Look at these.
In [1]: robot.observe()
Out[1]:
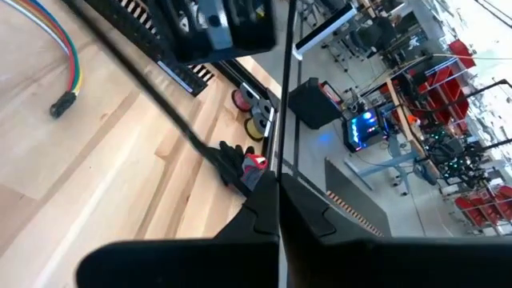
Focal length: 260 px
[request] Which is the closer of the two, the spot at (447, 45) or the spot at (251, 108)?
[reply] The spot at (251, 108), by the look of it.
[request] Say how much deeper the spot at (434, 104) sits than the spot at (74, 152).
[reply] The spot at (434, 104) is farther by 12.4 feet.
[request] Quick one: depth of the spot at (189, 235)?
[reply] I'd say 1.4 feet.
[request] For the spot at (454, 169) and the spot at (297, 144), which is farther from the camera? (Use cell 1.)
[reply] The spot at (454, 169) sits farther back.
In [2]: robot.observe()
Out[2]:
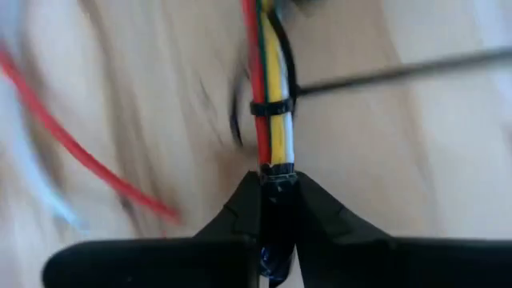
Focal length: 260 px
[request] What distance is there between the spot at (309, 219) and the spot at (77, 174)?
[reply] 0.3 feet
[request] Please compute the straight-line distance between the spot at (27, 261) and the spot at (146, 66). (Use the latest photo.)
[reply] About 0.3 feet.
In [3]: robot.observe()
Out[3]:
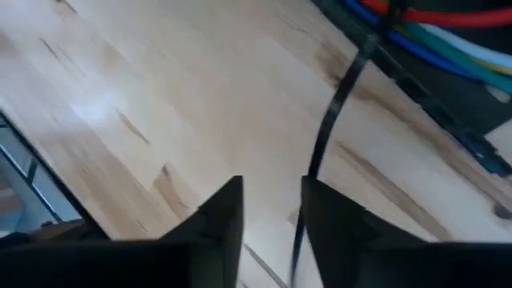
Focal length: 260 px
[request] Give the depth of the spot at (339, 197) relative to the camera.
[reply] It's 0.3 feet away.
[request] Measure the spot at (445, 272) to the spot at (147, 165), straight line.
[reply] Straight line: 0.8 feet.
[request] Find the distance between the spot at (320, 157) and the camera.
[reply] 0.5 feet.
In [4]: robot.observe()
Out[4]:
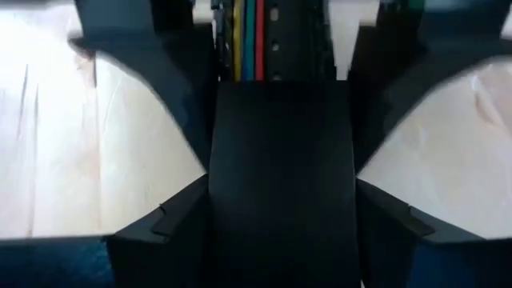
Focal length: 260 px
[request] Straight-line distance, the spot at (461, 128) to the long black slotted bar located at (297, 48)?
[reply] Looks like 0.3 feet.
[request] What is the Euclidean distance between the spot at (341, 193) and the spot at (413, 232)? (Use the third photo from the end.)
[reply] Roughly 0.1 feet.
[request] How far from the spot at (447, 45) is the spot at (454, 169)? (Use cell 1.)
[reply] I get 7.2 feet.
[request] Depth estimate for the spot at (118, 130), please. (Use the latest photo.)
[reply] The camera is 0.5 feet from the spot at (118, 130).
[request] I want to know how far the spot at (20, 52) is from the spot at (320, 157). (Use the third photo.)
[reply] My estimate is 1.1 feet.
